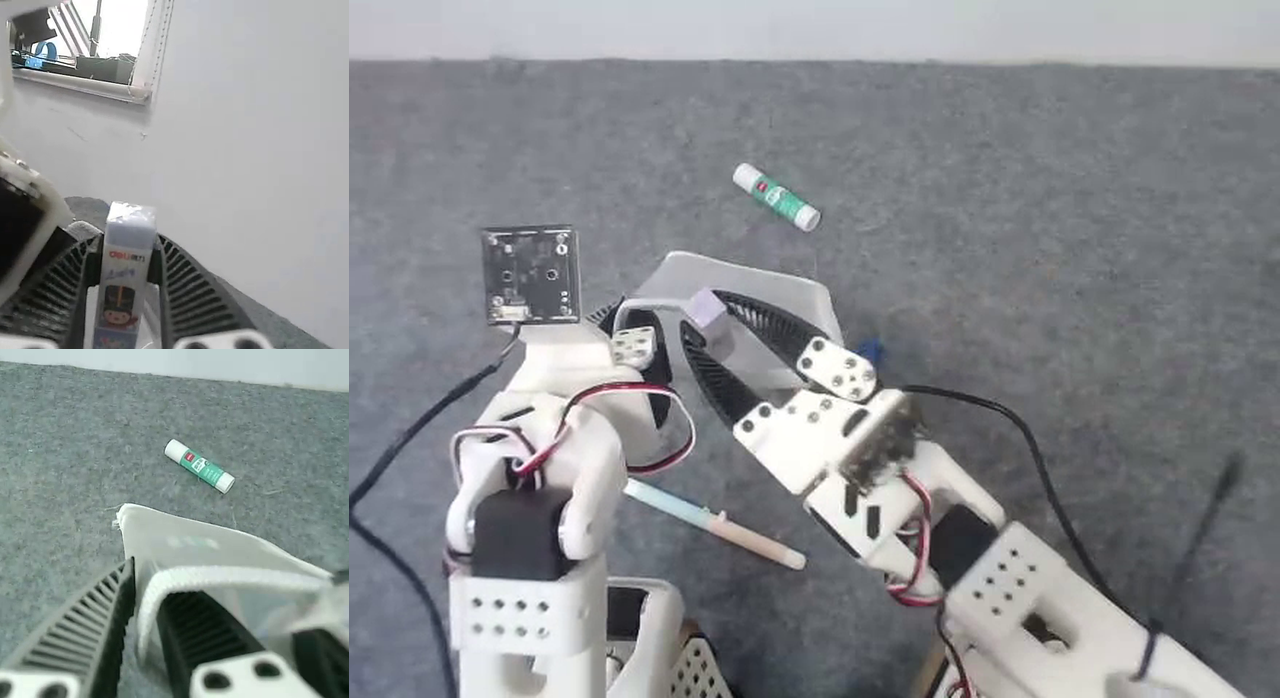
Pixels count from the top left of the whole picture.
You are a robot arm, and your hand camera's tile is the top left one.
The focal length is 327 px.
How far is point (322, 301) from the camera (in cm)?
44.5
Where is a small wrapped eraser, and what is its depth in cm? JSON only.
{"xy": [125, 284], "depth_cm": 12.0}
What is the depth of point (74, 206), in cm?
74.7
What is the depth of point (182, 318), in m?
0.083
